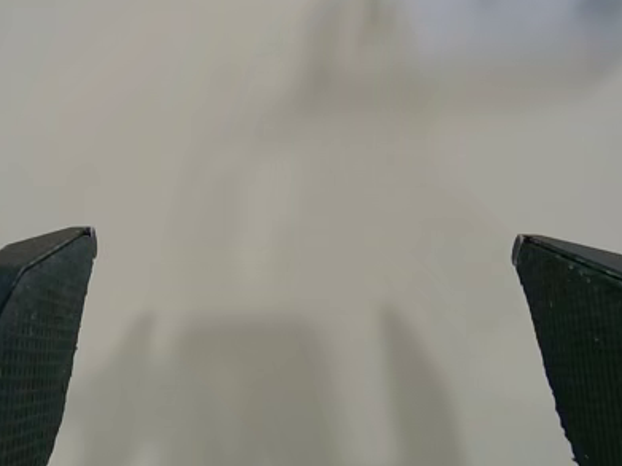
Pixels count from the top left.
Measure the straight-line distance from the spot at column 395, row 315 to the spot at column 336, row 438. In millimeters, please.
42 mm
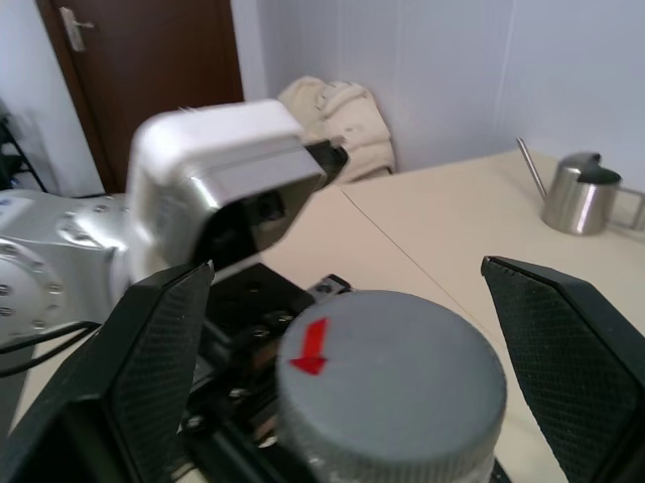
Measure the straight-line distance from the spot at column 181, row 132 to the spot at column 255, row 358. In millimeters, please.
71 mm
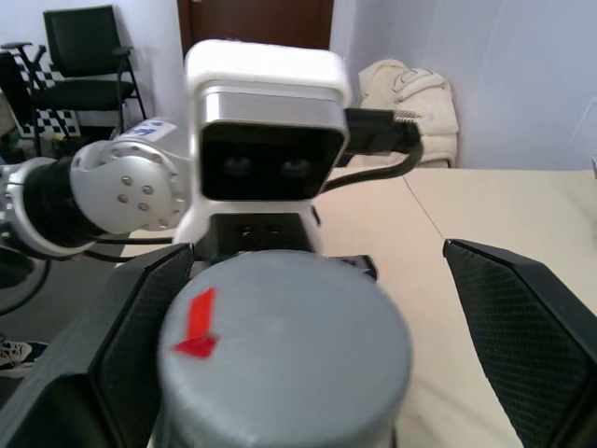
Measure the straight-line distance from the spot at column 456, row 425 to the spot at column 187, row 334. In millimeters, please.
287 mm
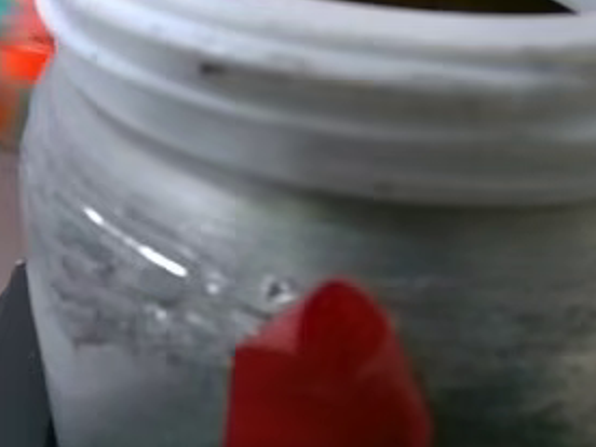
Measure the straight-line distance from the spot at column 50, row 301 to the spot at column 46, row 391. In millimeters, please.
9 mm
